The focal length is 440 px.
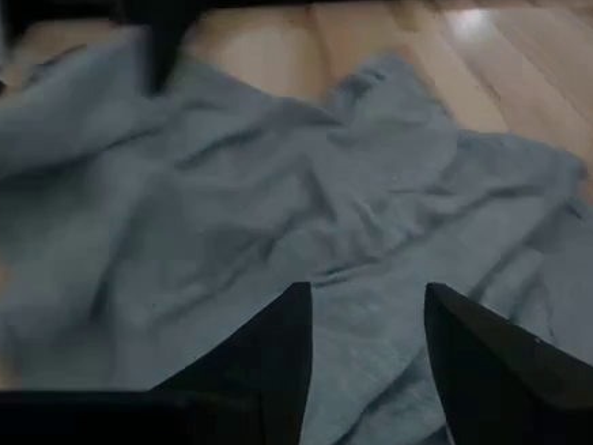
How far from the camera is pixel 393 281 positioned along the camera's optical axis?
0.837 ft

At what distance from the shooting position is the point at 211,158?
33.9cm

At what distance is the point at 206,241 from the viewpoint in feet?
0.920

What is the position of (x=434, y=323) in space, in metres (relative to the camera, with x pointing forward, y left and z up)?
(0.095, -0.030, -0.022)

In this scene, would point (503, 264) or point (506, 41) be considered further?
point (506, 41)

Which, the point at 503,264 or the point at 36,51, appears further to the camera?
the point at 36,51

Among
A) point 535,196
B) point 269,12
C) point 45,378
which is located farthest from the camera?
point 269,12

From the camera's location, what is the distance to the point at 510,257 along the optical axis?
0.265m

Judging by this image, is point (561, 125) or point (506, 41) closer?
point (561, 125)

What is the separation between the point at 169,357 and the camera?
0.763 ft

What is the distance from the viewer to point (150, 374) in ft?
0.742

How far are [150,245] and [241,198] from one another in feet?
0.222

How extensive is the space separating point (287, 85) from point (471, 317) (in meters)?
0.374

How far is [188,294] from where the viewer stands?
0.257m

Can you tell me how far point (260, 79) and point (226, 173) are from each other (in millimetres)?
144

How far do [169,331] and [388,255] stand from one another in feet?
0.437

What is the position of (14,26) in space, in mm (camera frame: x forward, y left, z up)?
(511, 313, 218)

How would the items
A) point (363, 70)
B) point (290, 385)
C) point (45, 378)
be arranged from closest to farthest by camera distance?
point (290, 385) < point (45, 378) < point (363, 70)

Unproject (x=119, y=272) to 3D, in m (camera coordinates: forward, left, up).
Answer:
(0.266, 0.103, -0.029)

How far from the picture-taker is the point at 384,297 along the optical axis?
0.248 m

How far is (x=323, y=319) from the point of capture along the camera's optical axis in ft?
0.793

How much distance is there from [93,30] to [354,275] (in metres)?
0.450

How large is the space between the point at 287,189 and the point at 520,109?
22.9cm
